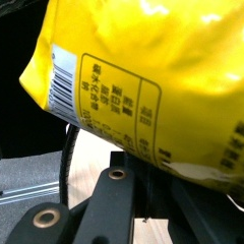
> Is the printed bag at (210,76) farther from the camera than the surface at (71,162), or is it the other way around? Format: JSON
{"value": "surface at (71,162)"}
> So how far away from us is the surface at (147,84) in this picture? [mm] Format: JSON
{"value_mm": 57}
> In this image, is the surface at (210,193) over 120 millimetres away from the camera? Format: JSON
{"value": false}
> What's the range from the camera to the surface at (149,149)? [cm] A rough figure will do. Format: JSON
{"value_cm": 7}
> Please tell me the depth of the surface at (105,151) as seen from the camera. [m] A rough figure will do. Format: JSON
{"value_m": 0.33}
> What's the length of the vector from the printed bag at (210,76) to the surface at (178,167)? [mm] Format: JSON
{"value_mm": 28}
